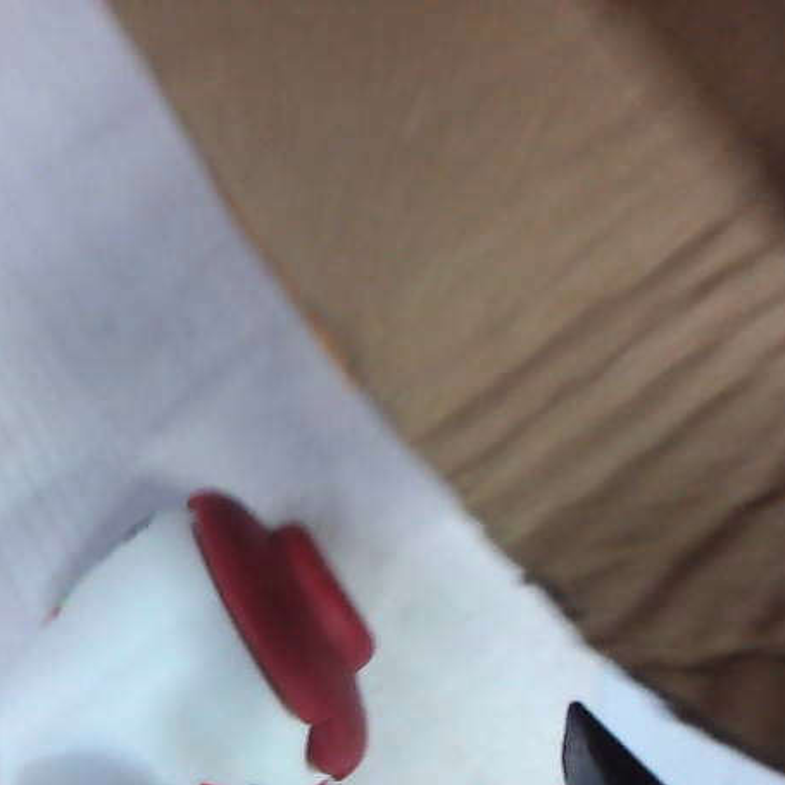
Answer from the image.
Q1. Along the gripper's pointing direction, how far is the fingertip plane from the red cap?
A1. 0.051 m

